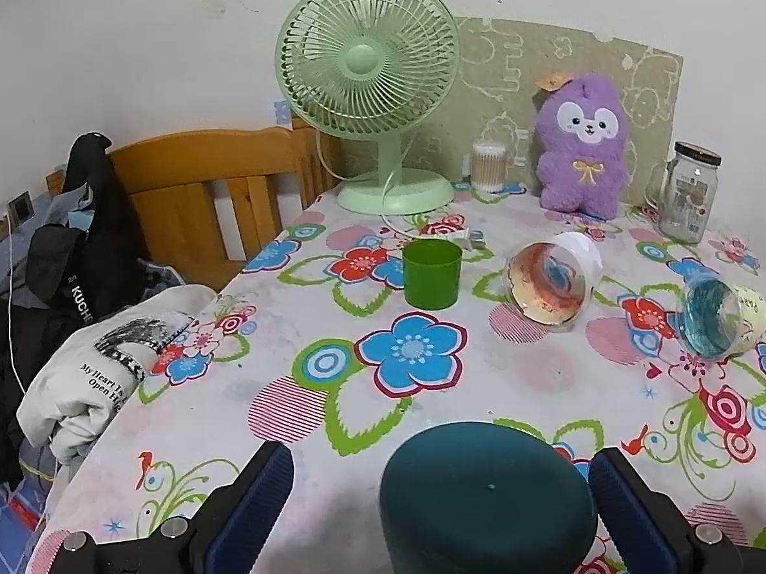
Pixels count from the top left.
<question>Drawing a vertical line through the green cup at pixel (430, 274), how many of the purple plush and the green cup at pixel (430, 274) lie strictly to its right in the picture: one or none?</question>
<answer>one</answer>
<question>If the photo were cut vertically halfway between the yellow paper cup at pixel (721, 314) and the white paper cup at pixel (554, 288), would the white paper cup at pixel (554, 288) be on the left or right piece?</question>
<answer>left</answer>
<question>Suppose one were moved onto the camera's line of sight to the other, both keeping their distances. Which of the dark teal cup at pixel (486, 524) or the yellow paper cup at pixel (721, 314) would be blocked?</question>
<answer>the yellow paper cup</answer>
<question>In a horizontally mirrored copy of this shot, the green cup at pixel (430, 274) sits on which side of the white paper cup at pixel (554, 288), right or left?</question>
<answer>right</answer>
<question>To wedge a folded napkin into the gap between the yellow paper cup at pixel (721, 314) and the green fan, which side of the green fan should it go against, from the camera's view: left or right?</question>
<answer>right</answer>
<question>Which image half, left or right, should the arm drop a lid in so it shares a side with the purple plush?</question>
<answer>right</answer>
